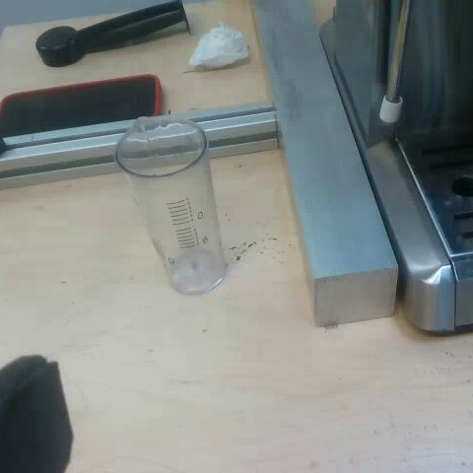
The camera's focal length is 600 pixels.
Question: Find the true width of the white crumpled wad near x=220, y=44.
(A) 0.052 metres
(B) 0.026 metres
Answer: (A) 0.052 metres

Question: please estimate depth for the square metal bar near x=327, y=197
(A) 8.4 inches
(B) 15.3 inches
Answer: (B) 15.3 inches

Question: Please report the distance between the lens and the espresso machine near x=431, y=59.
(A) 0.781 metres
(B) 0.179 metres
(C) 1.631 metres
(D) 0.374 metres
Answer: (D) 0.374 metres

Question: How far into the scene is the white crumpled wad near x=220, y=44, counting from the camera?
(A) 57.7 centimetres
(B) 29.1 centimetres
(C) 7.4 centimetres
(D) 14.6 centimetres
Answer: (A) 57.7 centimetres

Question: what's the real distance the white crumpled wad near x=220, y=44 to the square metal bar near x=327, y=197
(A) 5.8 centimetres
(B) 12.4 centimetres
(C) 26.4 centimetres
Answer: (C) 26.4 centimetres

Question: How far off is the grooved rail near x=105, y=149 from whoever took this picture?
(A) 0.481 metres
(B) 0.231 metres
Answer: (A) 0.481 metres

